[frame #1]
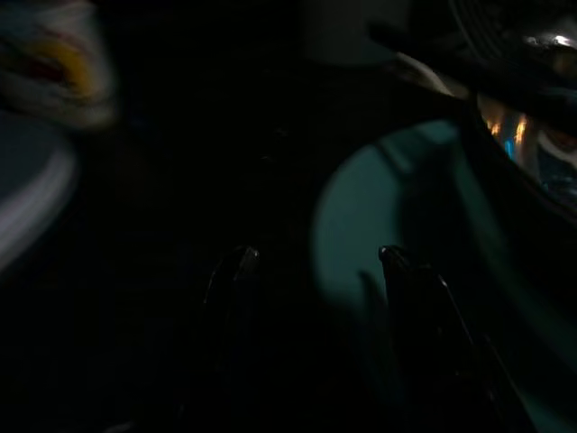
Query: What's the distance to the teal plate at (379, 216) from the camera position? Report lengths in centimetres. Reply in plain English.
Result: The camera is 17.1 centimetres from the teal plate at (379, 216).
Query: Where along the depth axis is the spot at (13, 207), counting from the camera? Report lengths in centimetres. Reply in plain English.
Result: Depth: 18.5 centimetres.
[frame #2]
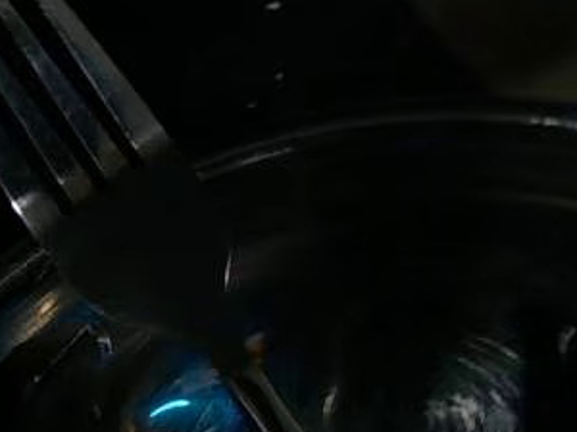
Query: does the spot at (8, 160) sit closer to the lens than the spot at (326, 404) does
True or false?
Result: True
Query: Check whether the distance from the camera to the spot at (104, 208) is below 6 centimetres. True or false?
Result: False
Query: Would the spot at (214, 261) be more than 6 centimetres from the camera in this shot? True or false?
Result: True
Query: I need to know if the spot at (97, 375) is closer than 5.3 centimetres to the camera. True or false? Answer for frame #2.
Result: False
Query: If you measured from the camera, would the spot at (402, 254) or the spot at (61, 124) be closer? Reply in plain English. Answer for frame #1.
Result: The nearer one is the spot at (402, 254).
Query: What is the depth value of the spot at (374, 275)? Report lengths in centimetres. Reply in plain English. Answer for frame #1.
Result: Roughly 12.7 centimetres from the viewpoint.
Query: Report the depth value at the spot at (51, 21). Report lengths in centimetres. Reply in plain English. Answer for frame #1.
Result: I'd say 24.6 centimetres.
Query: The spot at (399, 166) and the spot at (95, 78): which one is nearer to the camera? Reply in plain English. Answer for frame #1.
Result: The spot at (399, 166) is the nearer one.
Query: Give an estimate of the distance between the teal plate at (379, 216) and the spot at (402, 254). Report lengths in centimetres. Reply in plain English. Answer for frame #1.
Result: I get 8.1 centimetres.
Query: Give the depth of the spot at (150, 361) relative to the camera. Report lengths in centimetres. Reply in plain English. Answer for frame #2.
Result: Roughly 10.6 centimetres from the viewpoint.
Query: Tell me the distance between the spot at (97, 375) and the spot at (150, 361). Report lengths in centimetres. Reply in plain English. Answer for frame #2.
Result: Around 0.8 centimetres.
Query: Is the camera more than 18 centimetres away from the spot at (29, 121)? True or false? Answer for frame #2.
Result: False
